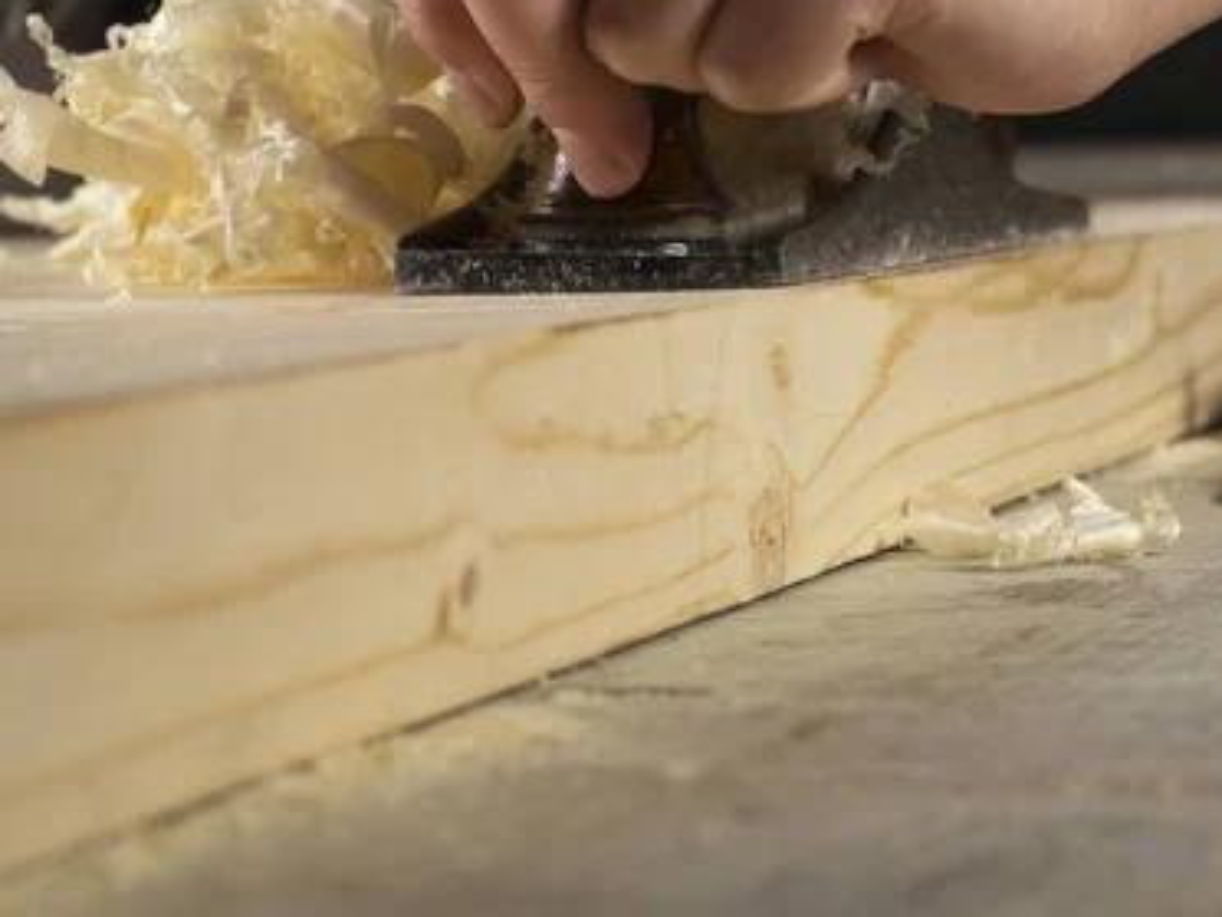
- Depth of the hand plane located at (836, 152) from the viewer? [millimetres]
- approximately 856 mm
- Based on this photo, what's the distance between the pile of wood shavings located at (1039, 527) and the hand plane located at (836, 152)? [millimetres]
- approximately 94 mm
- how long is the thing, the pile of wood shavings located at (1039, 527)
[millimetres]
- approximately 51 mm
